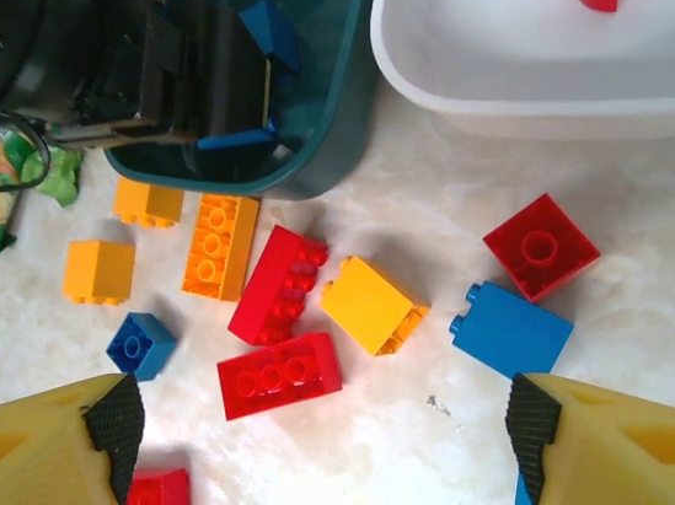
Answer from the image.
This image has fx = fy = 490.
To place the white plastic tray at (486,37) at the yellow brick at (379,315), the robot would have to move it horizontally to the left in the image.
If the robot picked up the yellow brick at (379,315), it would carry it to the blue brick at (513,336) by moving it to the right in the frame.
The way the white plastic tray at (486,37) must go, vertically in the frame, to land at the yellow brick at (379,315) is down.
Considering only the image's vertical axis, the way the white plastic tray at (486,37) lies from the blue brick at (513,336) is up.
